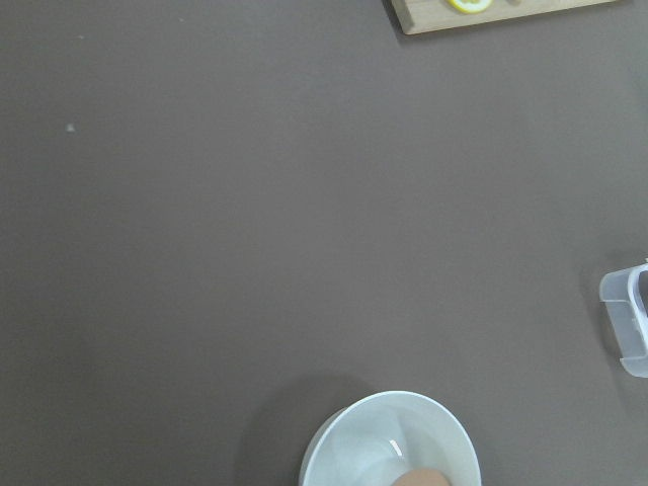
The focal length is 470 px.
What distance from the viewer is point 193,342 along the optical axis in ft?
0.992

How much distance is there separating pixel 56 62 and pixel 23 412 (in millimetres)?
221

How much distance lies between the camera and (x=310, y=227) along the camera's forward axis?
0.345 meters

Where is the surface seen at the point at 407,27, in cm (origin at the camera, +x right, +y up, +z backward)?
(7.1, 18.6, -40.1)

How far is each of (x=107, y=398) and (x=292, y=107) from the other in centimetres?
23.6

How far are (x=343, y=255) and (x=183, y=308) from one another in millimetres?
119

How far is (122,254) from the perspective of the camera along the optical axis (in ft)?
0.982

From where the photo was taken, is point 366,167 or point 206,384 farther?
point 366,167

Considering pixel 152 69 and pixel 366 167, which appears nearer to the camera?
pixel 152 69

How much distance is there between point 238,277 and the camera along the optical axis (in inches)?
12.61

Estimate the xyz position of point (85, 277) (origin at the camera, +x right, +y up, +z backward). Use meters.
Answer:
(-0.147, -0.020, -0.290)

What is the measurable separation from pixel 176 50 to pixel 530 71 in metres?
0.325

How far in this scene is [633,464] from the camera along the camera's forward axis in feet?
1.291

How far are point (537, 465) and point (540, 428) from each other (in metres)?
0.027

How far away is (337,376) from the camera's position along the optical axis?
32.8 cm

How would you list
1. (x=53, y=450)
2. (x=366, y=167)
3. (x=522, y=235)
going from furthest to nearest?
(x=522, y=235) > (x=366, y=167) > (x=53, y=450)

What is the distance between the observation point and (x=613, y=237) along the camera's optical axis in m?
0.442

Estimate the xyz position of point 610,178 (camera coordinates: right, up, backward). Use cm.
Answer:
(27.8, 6.5, -45.7)

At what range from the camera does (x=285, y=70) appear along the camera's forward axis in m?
0.364

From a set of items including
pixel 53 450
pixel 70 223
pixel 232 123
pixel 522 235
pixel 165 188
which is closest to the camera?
pixel 53 450

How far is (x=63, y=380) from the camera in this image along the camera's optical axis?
27.5 cm

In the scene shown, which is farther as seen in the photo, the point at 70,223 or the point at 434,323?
the point at 434,323

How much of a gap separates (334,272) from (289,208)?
0.058 m
